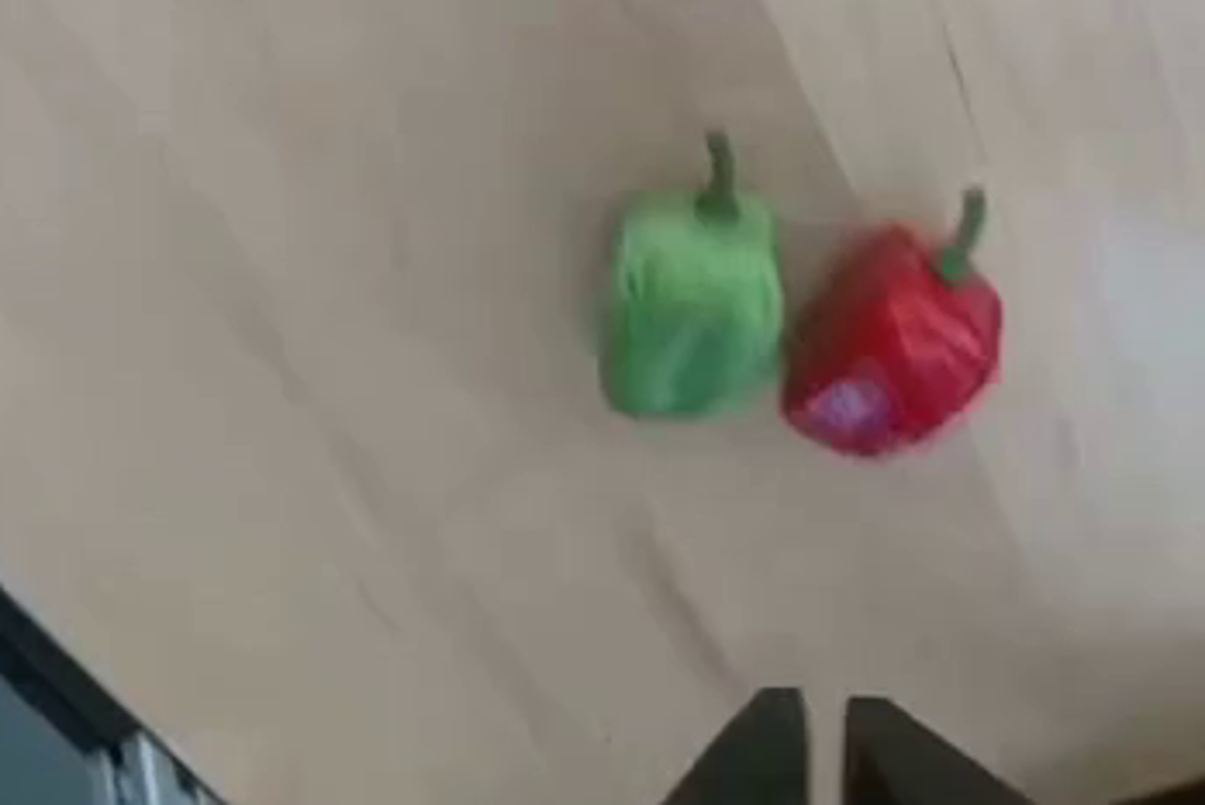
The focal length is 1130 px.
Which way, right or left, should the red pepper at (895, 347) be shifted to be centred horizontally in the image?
left

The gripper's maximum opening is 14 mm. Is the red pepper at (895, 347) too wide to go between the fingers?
yes

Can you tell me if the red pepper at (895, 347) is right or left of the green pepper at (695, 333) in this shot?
right

